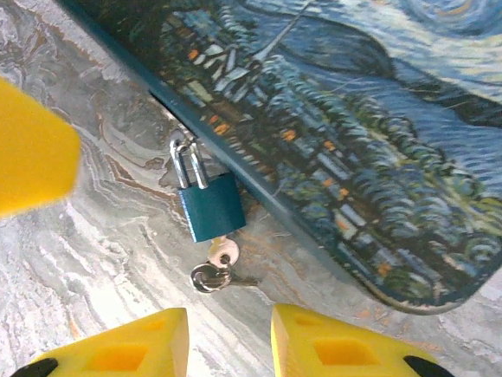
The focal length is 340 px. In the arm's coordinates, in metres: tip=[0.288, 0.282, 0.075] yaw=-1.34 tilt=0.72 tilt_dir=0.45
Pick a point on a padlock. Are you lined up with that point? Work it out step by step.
Padlock: pixel (212, 206)
Where the gripper would land, going straight down: (255, 307)
Offset right in the image ≈ -0.015 m
Offset up in the image ≈ 0.042 m
Image right, in the arm's axes = (cos(yaw), sin(yaw)) = (cos(-1.34), sin(-1.34)) = (0.229, -0.973)
Image up, in the arm's axes = (-sin(yaw), cos(yaw)) = (0.973, 0.229)
Move = offset right * image right + offset up * image up = -0.015 * (0.229, -0.973) + 0.042 * (0.973, 0.229) = (0.037, 0.024) m
Target = tip + move = (0.288, 0.282) + (0.037, 0.024) = (0.325, 0.306) m
Length of the move = sqrt(0.037^2 + 0.024^2) = 0.044 m
Lined up (within 0.02 m)? 0.044 >= 0.02, so no
